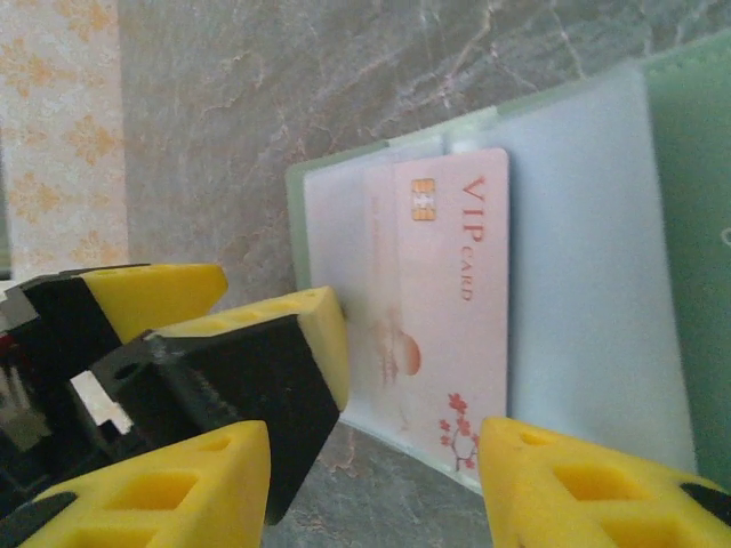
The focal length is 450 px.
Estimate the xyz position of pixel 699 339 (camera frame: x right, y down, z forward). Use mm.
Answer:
(61, 13, 82)

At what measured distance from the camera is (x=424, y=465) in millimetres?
146

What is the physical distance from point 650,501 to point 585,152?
6.7 centimetres

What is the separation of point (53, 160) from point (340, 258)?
524mm

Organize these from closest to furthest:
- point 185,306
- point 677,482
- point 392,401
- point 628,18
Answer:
point 677,482
point 628,18
point 392,401
point 185,306

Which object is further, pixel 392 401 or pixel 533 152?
pixel 392 401

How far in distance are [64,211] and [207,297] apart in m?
0.43

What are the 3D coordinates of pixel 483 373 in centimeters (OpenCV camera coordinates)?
(3.0, 2.7, 11.8)

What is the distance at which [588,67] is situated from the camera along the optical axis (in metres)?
0.10

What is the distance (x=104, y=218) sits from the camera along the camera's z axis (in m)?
0.56

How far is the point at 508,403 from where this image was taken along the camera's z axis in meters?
0.11

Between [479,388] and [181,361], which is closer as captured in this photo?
[181,361]

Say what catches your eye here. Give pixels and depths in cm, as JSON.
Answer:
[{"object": "pale pink VIP credit card", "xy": [457, 297], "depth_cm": 12.2}]

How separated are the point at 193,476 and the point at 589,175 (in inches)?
3.73

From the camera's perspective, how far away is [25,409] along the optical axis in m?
0.10

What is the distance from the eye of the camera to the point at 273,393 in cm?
11.7

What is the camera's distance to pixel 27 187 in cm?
51.4

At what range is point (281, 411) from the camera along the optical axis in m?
0.12
